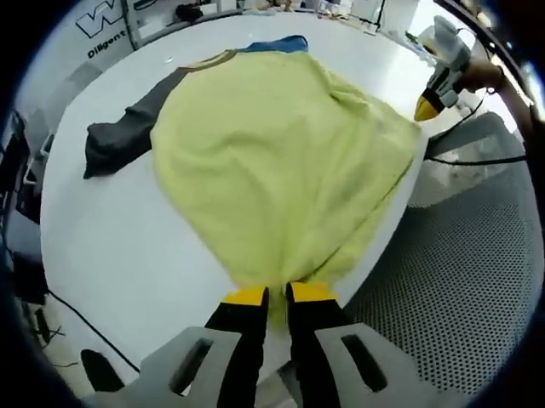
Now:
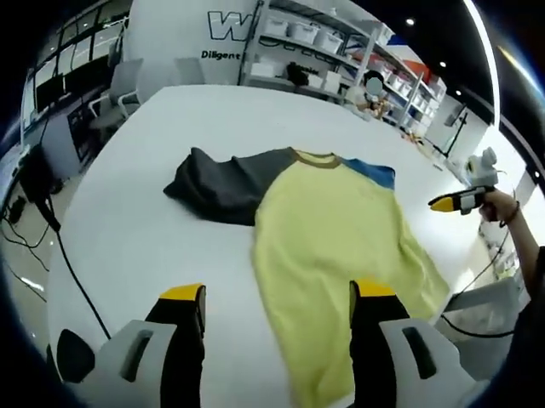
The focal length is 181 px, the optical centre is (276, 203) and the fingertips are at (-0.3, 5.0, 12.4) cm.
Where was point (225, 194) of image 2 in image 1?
[120, 139]
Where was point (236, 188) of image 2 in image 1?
[131, 128]
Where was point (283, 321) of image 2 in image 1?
[204, 221]
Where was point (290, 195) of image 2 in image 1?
[184, 103]
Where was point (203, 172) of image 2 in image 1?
[100, 137]
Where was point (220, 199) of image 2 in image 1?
[117, 144]
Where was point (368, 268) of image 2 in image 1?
[294, 126]
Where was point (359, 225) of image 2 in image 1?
[270, 90]
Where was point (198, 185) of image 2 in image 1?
[99, 149]
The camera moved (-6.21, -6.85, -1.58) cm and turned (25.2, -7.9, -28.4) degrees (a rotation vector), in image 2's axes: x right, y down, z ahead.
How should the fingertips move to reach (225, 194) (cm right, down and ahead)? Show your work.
Same point in image 1: (120, 139)
Lens distortion: too large to triangulate
Depth ≈ 23.4 cm
Right of the camera ≈ -6.9 cm
Down from the camera ≈ -1.2 cm
From the fingertips = (right, down, depth) - fingertips = (-6.9, -1.2, 23.4) - (-0.3, 5.0, 12.4) = (-6.6, -6.2, 11.0) cm
Between the fingers? no
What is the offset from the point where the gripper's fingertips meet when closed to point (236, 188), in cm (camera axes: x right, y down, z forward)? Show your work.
Same point in image 1: (131, 128)
Lens distortion: too large to triangulate
Depth ≈ 25.9 cm
Right of the camera ≈ -5.9 cm
Down from the camera ≈ -2.2 cm
From the fingertips = (right, down, depth) - fingertips = (-5.9, -2.2, 25.9) - (-0.3, 5.0, 12.4) = (-5.6, -7.2, 13.5) cm
Between the fingers? no
